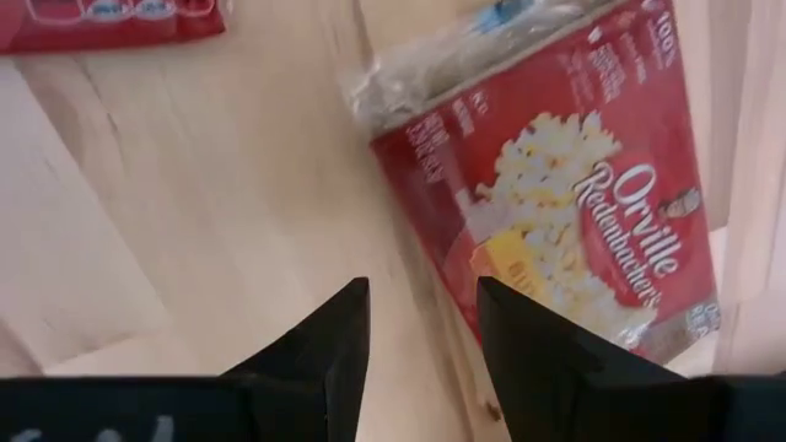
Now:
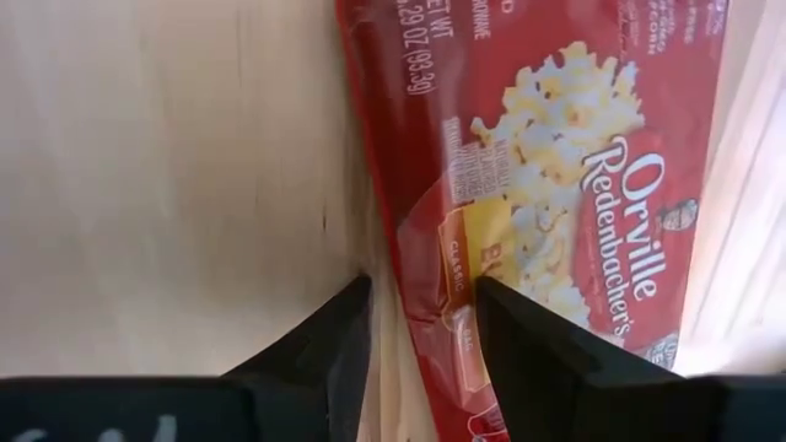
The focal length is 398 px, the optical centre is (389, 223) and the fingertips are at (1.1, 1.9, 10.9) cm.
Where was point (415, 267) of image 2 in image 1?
[463, 292]
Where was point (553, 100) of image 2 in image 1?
[534, 156]
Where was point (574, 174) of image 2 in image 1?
[567, 199]
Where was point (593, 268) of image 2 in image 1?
[607, 260]
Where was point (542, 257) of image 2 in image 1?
[558, 261]
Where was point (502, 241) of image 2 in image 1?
[522, 258]
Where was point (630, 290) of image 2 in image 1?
[650, 269]
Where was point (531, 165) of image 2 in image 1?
[528, 202]
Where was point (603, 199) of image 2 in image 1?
[600, 209]
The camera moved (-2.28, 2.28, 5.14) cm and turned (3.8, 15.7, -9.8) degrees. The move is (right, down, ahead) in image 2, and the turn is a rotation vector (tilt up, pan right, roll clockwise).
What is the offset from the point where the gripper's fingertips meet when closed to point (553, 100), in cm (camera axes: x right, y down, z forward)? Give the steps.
Same point in image 1: (534, 156)
Lens distortion: small
Without the rotation = (534, 156) rotated by (-3.8, -15.7, 9.8) degrees = (425, 201)
Disparity in x = 425 - 553 = -128 px
Pixels from centre = 425 - 389 = 36 px
Depth = (focal length * move right - pixels from centre * move ahead) / disparity = (398 * (-2.28) - 36 * 5.14) / (-128) = (-907.44 - 185.04) / (-128) = -1092.48 / (-128) = 8.5 cm
Right of the camera = (x - centre x) * depth / focal length = (553 - 389) * 8.5 / 398 = 3.5 cm
Down from the camera = (y - centre y) * depth / focal length = (100 - 223) * 8.5 / 398 = -2.6 cm
Offset = (right, down, depth) - fingertips = (3.5, -2.6, 8.5) - (1.1, 1.9, 10.9) = (2.4, -4.5, -2.4) cm
Would the fingertips close on that exact spot? no
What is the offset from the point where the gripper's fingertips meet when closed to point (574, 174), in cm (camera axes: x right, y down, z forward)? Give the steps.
Same point in image 1: (567, 199)
Lens distortion: small
Without the rotation = (567, 199) rotated by (-3.8, -15.7, 9.8) degrees = (447, 246)
Disparity in x = 447 - 574 = -127 px
Pixels from centre = 447 - 389 = 58 px
Depth = (focal length * move right - pixels from centre * move ahead) / disparity = (398 * (-2.28) - 58 * 5.14) / (-127) = (-907.44 - 298.12) / (-127) = -1205.56 / (-127) = 9.5 cm
Right of the camera = (x - centre x) * depth / focal length = (574 - 389) * 9.5 / 398 = 4.4 cm
Down from the camera = (y - centre y) * depth / focal length = (174 - 223) * 9.5 / 398 = -1.2 cm
Offset = (right, down, depth) - fingertips = (4.4, -1.2, 9.5) - (1.1, 1.9, 10.9) = (3.3, -3.1, -1.4) cm
Would the fingertips close on that exact spot? no
